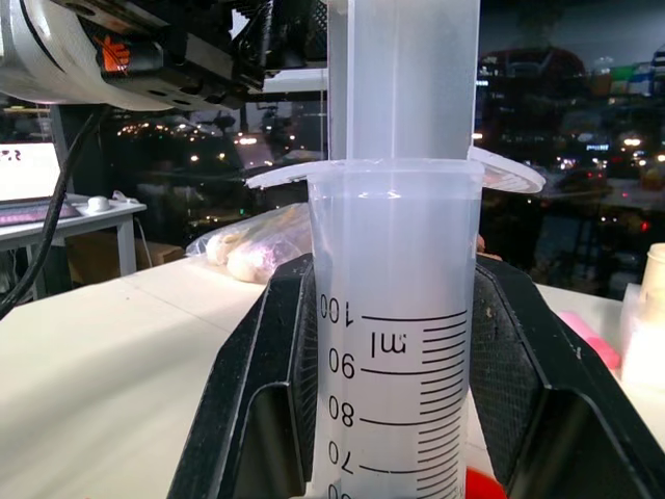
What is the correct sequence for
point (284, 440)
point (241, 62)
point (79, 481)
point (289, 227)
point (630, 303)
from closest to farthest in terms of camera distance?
point (284, 440), point (241, 62), point (79, 481), point (630, 303), point (289, 227)

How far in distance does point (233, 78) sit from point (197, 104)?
0.017 metres

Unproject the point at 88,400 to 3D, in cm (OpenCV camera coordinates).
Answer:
(-22.9, 14.6, 39.6)

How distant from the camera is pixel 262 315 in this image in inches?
2.77

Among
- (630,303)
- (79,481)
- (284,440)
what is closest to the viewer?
(284,440)

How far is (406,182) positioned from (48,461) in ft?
1.277

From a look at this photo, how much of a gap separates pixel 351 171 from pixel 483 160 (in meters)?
0.026

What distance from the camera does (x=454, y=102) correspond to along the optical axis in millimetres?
76

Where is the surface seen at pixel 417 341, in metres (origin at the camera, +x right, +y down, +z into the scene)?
(0.016, 0.016, 0.073)

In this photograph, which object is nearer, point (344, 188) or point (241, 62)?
point (344, 188)

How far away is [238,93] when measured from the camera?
13.8 centimetres

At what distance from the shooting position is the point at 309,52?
140 millimetres

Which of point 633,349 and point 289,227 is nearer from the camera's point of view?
point 633,349

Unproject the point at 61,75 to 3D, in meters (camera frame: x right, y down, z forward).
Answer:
(-0.095, -0.063, 0.147)

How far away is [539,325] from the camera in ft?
0.211

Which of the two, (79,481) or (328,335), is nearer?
(328,335)

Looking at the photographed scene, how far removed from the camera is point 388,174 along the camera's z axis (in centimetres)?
7.1

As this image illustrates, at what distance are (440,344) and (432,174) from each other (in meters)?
0.030

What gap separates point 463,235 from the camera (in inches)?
2.92

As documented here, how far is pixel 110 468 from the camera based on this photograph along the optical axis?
1.039 feet

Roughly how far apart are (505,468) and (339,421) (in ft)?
0.098

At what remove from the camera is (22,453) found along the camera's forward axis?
333 mm
